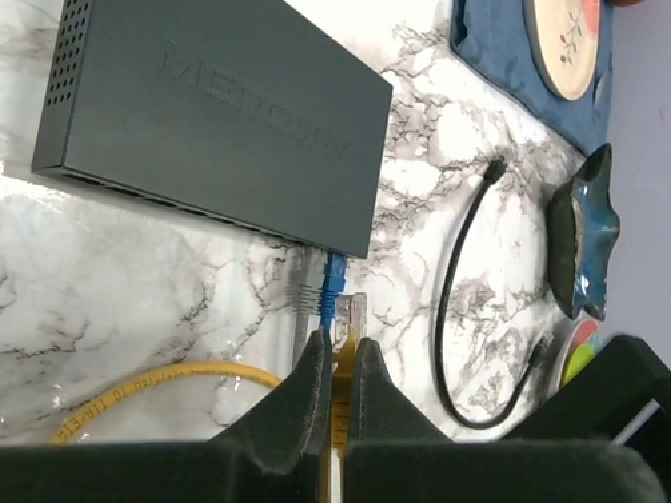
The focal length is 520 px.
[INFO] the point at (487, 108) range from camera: 44.3 centimetres
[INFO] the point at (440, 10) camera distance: 38.0 centimetres
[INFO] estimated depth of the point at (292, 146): 24.1 centimetres
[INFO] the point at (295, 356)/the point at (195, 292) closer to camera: The point at (195, 292)
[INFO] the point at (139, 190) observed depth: 18.9 centimetres
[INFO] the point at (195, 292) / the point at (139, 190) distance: 6.1 centimetres
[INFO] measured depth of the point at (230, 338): 25.0 centimetres
